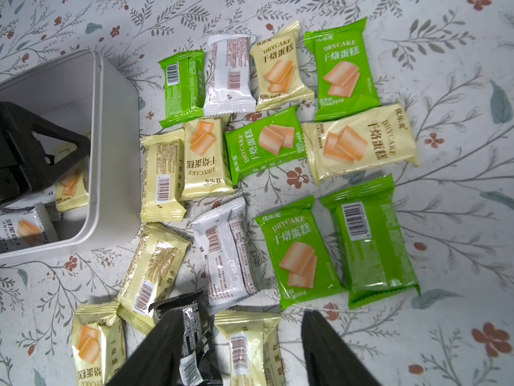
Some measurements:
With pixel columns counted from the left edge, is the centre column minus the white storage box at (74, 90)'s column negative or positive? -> positive
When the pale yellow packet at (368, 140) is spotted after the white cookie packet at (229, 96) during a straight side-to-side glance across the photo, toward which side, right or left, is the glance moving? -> right
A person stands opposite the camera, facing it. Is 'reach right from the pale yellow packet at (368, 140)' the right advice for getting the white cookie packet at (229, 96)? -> yes
